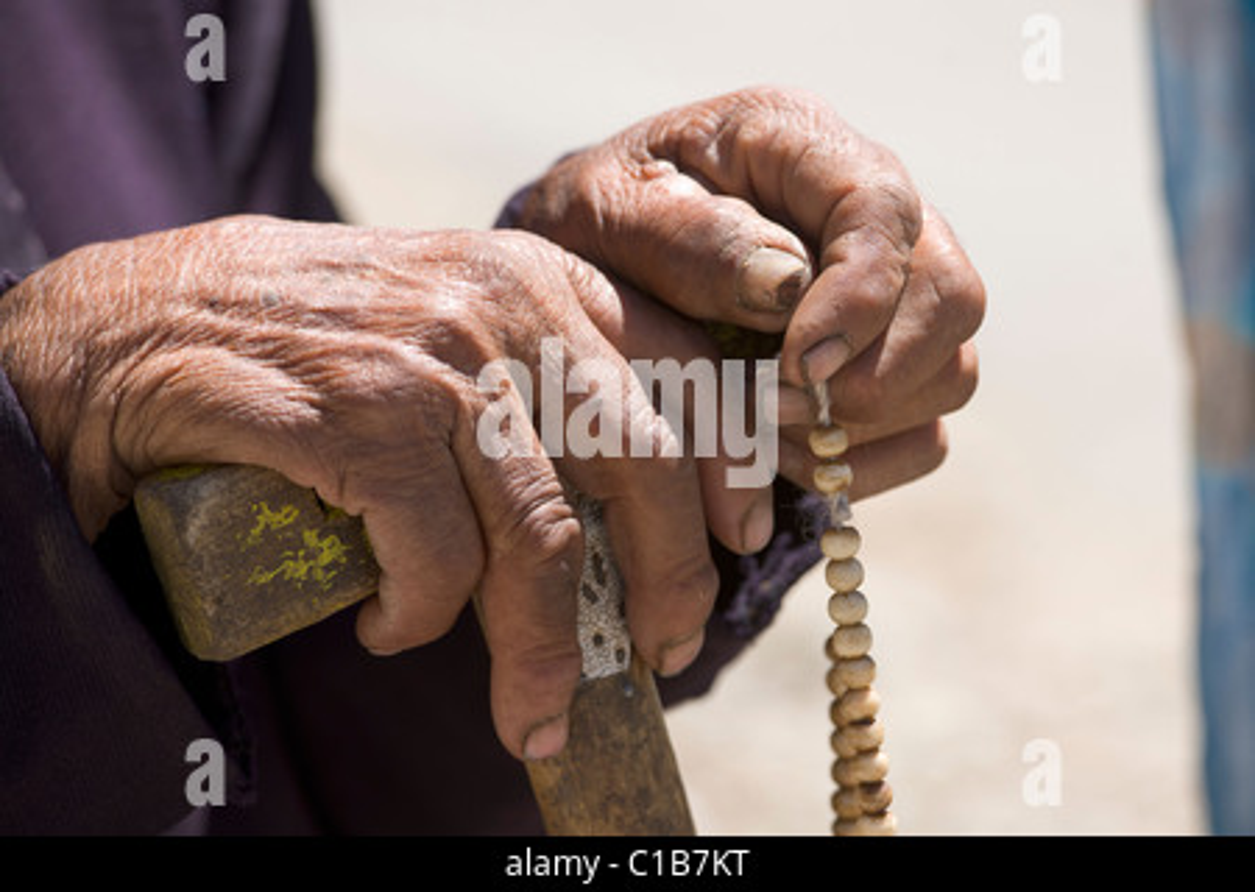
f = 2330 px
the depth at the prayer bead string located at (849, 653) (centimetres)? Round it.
59 centimetres
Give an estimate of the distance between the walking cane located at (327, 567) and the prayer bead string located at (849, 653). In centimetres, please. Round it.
14 centimetres
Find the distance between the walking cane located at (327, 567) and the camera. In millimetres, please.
533 millimetres
